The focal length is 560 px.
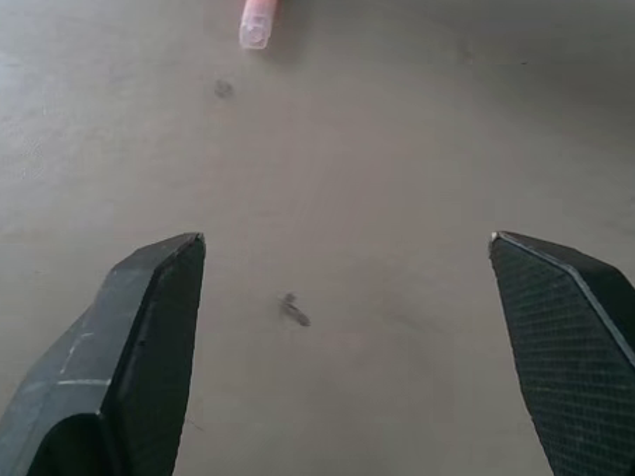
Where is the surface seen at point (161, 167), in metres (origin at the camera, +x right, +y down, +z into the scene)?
(-0.041, -0.019, 0.144)

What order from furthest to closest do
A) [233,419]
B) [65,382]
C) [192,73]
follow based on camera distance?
[192,73]
[233,419]
[65,382]

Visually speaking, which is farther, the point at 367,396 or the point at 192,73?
the point at 192,73

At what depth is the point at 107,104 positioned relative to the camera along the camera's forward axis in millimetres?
156

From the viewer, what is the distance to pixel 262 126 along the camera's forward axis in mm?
158

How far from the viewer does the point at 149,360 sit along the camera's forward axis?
67 millimetres

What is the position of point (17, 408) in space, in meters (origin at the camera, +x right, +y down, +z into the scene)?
(-0.033, 0.019, 0.059)

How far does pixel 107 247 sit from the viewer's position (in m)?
0.127

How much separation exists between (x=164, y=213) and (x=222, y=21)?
0.086m

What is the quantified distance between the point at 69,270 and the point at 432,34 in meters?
0.144

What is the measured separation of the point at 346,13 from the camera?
0.645 ft

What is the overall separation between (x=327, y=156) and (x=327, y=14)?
0.071 metres

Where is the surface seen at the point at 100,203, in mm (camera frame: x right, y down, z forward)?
(-54, -9, 134)

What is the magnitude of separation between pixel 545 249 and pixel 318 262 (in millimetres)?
57

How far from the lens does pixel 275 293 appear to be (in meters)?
0.125

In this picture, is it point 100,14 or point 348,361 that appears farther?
point 100,14

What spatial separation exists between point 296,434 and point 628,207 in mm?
111

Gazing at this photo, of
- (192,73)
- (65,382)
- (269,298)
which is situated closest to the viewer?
(65,382)

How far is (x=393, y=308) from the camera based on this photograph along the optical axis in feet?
0.412

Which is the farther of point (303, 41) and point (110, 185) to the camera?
point (303, 41)

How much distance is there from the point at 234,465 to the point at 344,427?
0.075 ft

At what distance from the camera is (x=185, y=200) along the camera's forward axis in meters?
0.138

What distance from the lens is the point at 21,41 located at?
167mm
